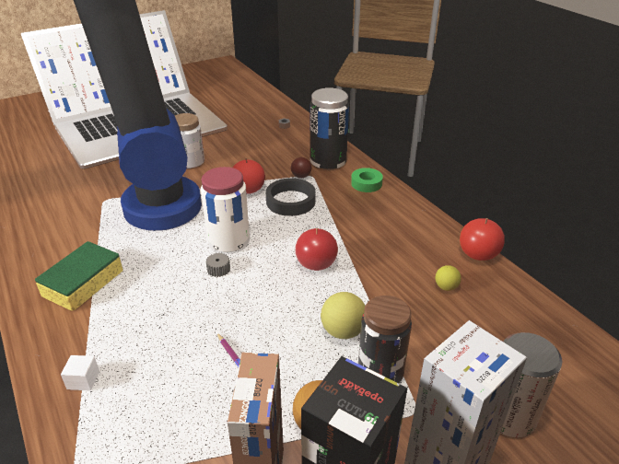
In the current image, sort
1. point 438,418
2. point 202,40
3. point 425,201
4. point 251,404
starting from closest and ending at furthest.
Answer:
point 251,404 < point 438,418 < point 425,201 < point 202,40

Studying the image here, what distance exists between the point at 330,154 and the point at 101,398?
646 mm

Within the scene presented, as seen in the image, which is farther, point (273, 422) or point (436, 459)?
point (436, 459)

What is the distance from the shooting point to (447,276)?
866mm

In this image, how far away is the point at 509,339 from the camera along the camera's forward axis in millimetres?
648

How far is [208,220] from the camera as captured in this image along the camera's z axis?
36.58 inches

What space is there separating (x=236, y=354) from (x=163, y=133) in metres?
0.382

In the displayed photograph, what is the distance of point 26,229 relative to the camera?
1.017 meters

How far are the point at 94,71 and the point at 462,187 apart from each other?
1.879m

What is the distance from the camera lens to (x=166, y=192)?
1.001 m

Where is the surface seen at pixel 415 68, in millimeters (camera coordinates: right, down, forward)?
(519, -797, 2739)

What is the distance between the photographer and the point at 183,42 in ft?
5.349

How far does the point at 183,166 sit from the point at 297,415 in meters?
0.488

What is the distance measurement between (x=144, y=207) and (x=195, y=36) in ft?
2.690

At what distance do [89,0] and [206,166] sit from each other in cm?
45.4

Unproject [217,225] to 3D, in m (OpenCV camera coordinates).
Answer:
(-0.150, -0.011, 0.923)

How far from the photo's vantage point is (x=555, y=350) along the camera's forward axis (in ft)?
2.083

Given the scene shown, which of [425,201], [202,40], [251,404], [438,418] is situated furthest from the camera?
[202,40]

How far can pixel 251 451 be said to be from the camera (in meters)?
0.527

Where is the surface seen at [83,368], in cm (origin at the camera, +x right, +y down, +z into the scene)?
(-29.0, 17.6, 72.6)

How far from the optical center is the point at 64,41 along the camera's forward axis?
132.4 centimetres

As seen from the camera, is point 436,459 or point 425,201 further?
point 425,201
